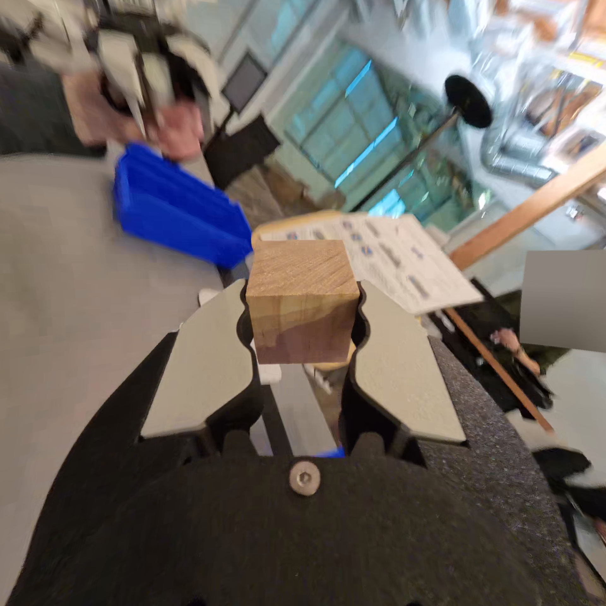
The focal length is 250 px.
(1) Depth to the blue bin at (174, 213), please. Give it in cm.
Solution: about 49.9 centimetres
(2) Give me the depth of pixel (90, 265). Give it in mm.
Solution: about 410 millimetres
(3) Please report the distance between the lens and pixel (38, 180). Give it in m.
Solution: about 0.439 metres
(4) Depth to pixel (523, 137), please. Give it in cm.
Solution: about 277.0 centimetres
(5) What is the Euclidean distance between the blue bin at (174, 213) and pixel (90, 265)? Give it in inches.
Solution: about 6.8 inches
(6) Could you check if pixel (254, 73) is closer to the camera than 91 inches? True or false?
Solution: true
